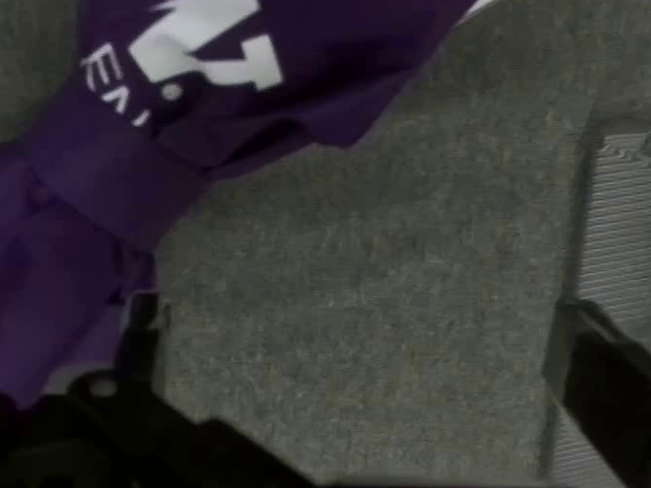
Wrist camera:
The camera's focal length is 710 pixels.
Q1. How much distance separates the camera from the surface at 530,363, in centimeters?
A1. Roughly 29.9 cm.

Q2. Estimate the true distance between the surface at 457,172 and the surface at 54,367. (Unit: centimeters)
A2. roughly 14.9 cm

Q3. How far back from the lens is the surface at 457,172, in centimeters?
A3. The camera is 25.3 cm from the surface at 457,172.

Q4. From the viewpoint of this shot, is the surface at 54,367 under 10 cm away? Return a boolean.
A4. false

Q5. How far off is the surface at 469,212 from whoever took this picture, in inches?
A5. Depth: 10.3 in.

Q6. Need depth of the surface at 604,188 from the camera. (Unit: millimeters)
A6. Maybe 274 mm.

